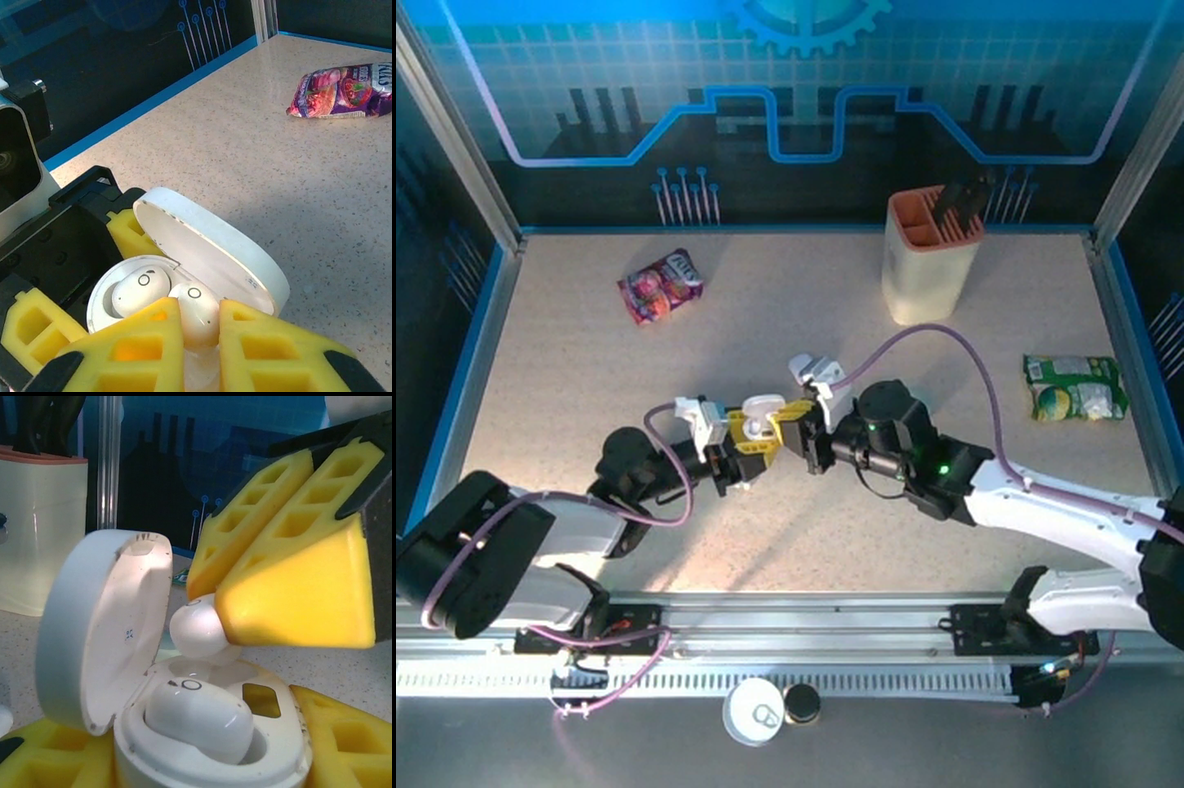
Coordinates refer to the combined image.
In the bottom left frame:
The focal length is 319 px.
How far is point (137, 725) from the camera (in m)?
0.06
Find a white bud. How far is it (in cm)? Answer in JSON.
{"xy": [197, 718], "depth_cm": 5.5}
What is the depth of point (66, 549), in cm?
43.4
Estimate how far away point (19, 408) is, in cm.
58.3
